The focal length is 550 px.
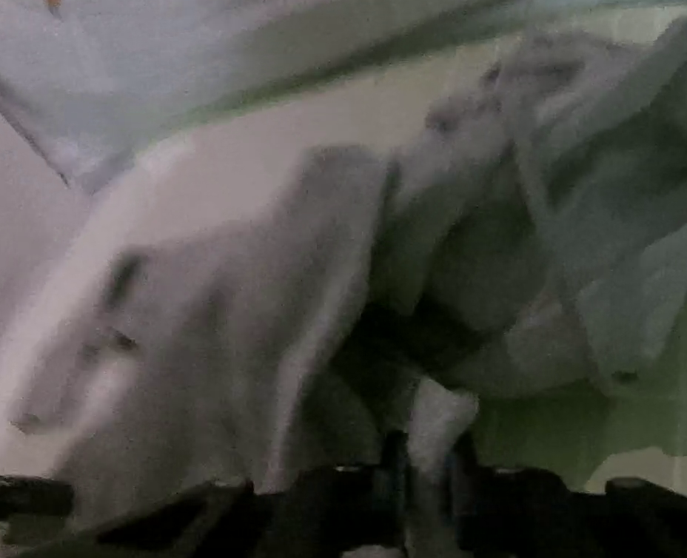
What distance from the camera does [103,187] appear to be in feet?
2.769

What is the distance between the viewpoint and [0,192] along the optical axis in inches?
36.70

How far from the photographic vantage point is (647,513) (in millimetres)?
68

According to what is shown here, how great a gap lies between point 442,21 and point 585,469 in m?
0.434

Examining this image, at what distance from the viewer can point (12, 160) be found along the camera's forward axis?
0.886 metres

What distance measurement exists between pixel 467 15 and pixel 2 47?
2.320 ft

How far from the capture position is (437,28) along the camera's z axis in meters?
0.497

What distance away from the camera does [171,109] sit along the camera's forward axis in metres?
0.698

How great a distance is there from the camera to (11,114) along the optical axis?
2.615 ft

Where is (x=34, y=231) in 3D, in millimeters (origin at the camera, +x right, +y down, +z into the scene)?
(-616, -99, 964)

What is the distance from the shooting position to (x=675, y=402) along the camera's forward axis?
0.211 m

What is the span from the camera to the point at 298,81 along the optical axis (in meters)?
0.607

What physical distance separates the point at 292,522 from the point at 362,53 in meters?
0.547

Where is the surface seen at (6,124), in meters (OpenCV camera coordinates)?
(-0.611, -0.275, 0.822)

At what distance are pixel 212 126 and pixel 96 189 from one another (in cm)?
29.4

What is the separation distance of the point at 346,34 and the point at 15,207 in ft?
2.562

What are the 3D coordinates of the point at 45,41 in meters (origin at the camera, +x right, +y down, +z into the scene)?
(-0.452, -0.349, 0.674)
